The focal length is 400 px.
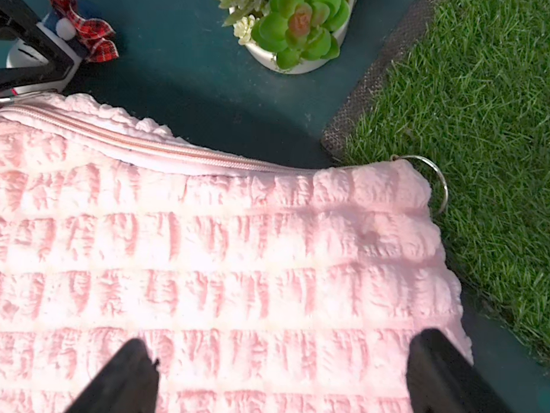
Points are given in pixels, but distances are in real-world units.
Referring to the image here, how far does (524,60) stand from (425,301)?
173 millimetres

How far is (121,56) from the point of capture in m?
0.29

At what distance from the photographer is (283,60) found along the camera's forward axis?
23.3 centimetres

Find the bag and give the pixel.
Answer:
(195,264)

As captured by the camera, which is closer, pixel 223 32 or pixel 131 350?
pixel 131 350

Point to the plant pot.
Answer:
(299, 69)

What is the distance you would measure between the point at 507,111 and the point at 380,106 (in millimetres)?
82

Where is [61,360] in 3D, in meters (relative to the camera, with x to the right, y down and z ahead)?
(-0.107, 0.070, 0.212)

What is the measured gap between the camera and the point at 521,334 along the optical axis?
0.836ft

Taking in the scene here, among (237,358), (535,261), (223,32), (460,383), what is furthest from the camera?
(223,32)

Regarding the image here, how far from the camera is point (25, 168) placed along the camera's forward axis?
22.5 centimetres

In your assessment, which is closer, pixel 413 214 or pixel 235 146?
pixel 413 214

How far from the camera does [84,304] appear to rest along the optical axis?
21.6 centimetres

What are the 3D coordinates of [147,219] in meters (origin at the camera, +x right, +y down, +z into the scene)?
(-0.068, 0.005, 0.214)

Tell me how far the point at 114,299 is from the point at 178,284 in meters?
0.03

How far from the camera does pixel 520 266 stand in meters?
0.26

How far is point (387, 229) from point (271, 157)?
3.94 inches

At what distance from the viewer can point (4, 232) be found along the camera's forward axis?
0.22 meters

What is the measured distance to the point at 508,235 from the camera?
0.26m
